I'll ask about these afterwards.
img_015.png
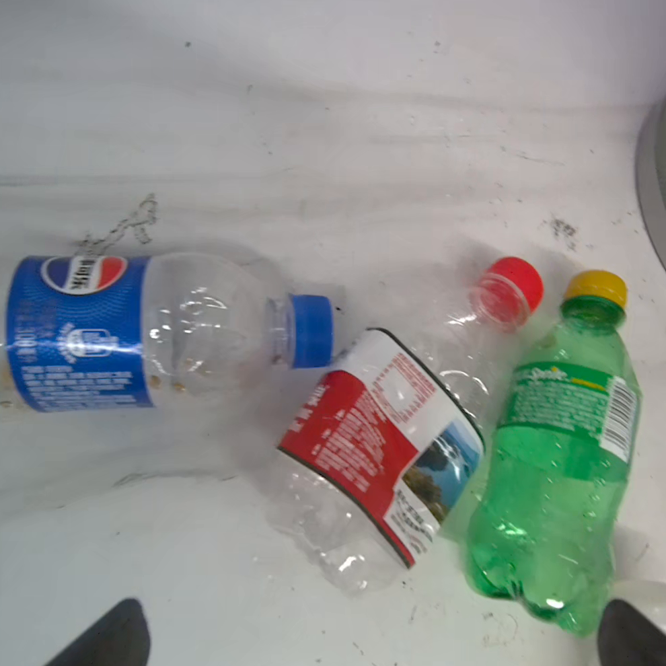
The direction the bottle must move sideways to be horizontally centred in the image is left.
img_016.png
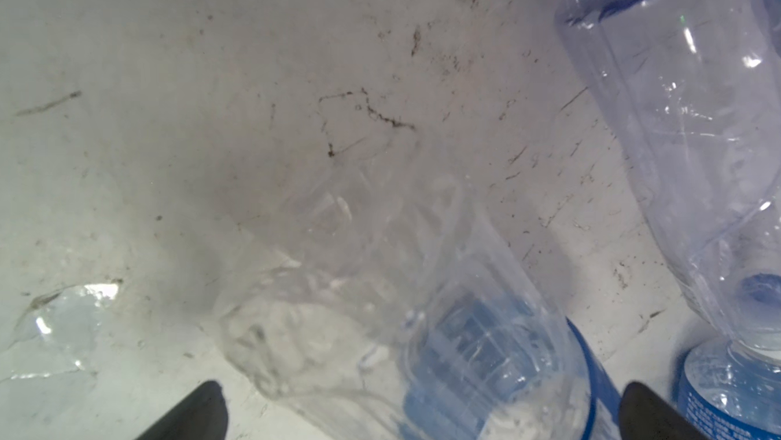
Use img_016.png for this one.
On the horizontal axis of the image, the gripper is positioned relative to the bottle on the left.
